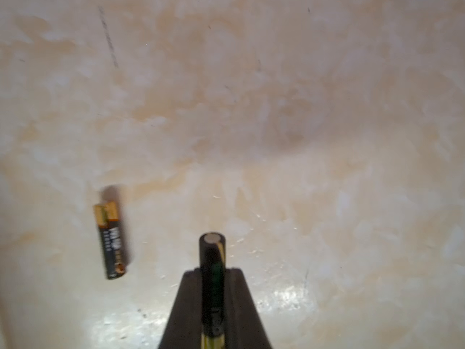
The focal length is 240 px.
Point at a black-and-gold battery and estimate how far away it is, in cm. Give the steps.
Position in the image: (105, 211)
Endpoints: (105, 204), (118, 277)
Size in pixels = √((118 - 105)² + (277 - 204)²) = 74 px
Real size ≈ 4.9 cm
Depth = focal length · real size / size in pixels = 240 · 4.9 / 74 = 15.9 cm
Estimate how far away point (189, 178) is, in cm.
17.8
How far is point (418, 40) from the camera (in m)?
0.170
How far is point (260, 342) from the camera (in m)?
0.064
